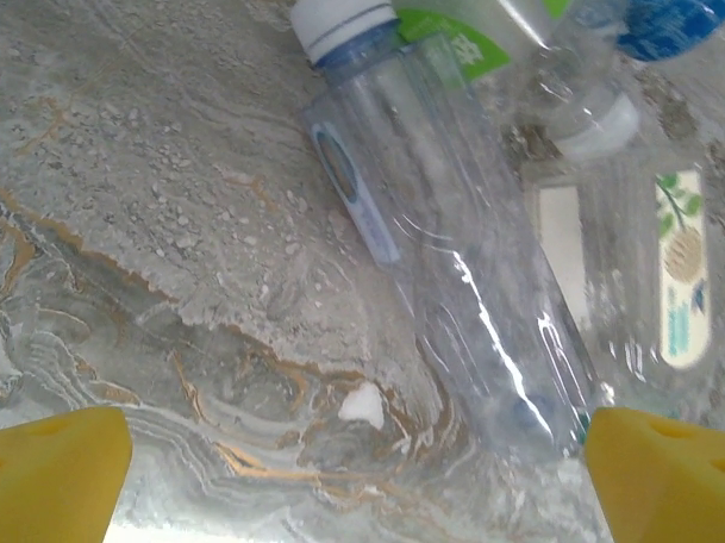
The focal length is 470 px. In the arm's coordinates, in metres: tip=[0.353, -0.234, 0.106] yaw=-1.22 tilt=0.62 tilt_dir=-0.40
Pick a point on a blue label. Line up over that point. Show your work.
Blue label: pixel (675, 10)
Spot straight below the gripper: (252, 351)
Gap right in the picture: about 0.162 m
Gap up in the picture: about 0.135 m
Picture right, in the arm's axes = (cos(yaw), sin(yaw)) = (cos(-1.22), sin(-1.22)) = (0.344, -0.939)
Picture up, in the arm's axes = (-sin(yaw), cos(yaw)) = (0.939, 0.344)
Move = gap right * picture right + gap up * picture up = 0.162 * (0.344, -0.939) + 0.135 * (0.939, 0.344) = (0.182, -0.106) m
Target = tip + move = (0.353, -0.234) + (0.182, -0.106) = (0.535, -0.340) m
Distance to move = sqrt(0.182^2 + (-0.106)^2) = 0.211 m
Lined up already (within 0.02 m)? 0.211 >= 0.02, so no
